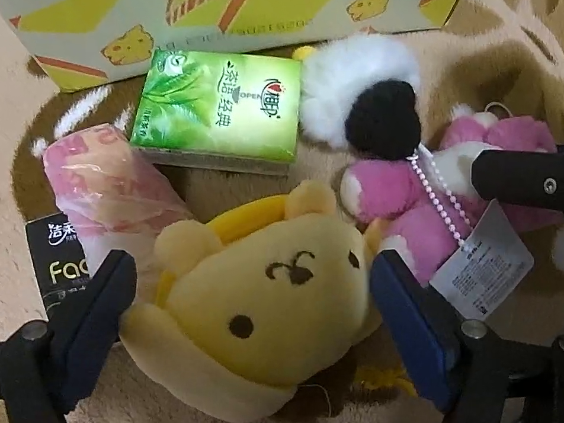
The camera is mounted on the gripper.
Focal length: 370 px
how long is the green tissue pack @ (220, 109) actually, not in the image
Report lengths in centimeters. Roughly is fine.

7 centimetres.

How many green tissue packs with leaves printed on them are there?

Just one

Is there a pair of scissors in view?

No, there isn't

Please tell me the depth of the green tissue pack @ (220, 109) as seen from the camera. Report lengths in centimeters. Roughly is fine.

16 centimetres.

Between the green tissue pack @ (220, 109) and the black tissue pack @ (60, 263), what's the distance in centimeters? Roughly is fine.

10 centimetres.

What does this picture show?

A robot gripper reaches over plush toys and tissue packs lying on a soft brown and beige blanket, with a patterned box behind them.

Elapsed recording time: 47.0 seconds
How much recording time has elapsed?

The elapsed recording time is 47.0 seconds.

